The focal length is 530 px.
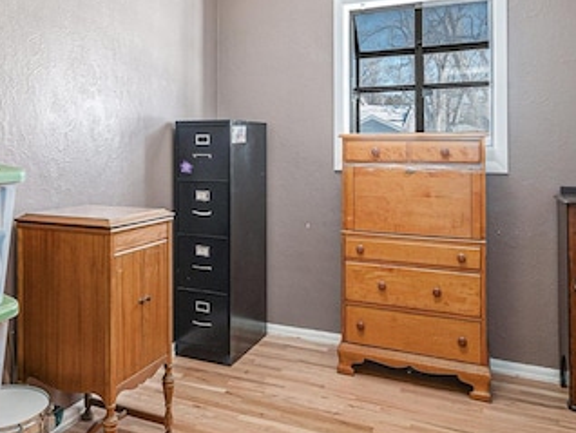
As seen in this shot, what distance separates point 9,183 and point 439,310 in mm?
2333

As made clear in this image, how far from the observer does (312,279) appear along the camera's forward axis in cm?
367

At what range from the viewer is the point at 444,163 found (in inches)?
116

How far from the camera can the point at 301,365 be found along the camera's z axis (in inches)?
129

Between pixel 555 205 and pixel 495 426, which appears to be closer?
pixel 495 426

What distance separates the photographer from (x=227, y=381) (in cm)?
296

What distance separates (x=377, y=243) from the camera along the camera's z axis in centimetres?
309

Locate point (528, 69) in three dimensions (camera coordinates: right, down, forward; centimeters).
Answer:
(130, -84, 319)

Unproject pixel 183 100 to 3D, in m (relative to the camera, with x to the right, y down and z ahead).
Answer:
(-0.69, -0.76, 3.33)

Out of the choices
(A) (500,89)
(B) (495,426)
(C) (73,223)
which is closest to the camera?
(C) (73,223)

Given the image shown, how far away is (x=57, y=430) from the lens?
230 centimetres

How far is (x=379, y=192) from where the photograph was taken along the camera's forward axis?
10.0ft

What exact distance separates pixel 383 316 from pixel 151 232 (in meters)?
1.53

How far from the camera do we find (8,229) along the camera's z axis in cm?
141

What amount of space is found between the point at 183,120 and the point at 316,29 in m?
1.08

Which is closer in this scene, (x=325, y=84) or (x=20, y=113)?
(x=20, y=113)

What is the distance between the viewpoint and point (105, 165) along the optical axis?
2.58m

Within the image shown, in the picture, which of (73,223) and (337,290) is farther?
(337,290)

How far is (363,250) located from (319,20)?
1543 millimetres

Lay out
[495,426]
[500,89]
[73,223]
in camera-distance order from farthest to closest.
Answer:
[500,89] > [495,426] > [73,223]

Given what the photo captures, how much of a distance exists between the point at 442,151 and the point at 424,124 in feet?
1.95

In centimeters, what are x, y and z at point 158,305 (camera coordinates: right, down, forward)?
(-56, 37, 221)

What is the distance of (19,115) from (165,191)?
127cm
